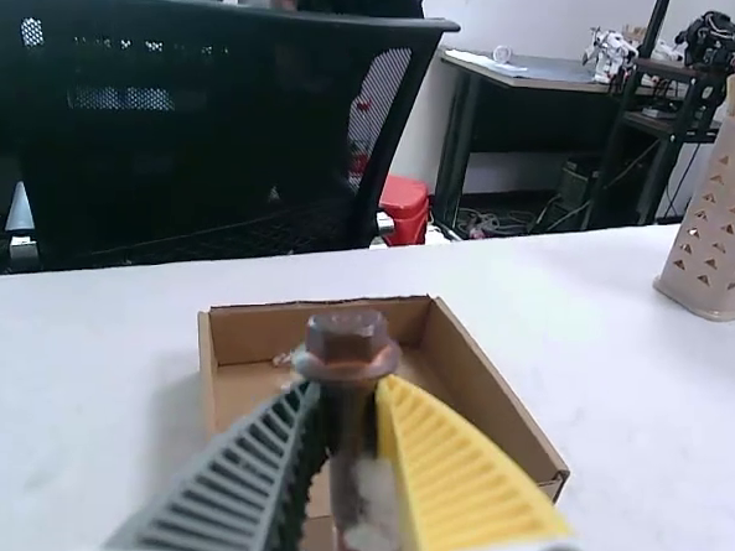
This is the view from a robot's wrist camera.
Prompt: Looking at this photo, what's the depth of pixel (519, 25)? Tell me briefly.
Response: Maybe 222.3 centimetres.

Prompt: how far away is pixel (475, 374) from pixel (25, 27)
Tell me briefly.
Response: roughly 53.7 centimetres

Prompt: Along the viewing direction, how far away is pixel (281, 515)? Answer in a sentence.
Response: Pixel (281, 515) sits about 8.9 centimetres away.

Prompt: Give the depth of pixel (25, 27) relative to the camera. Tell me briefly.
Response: 54.1 centimetres or so.

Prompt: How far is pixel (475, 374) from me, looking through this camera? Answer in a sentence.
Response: I'd estimate 33.0 centimetres.

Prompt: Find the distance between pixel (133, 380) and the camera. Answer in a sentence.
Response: I'd say 35.7 centimetres.

